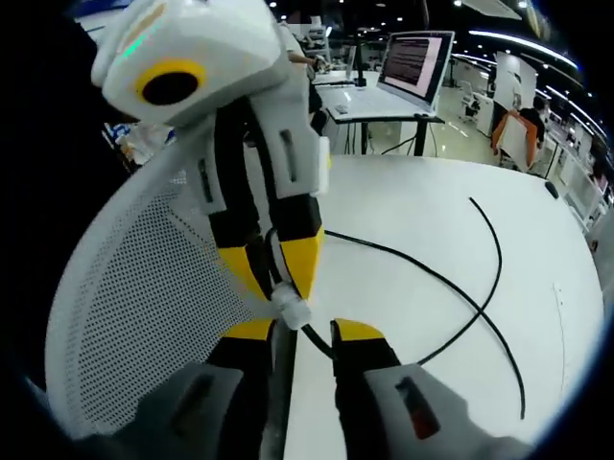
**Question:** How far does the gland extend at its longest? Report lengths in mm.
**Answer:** 31 millimeters

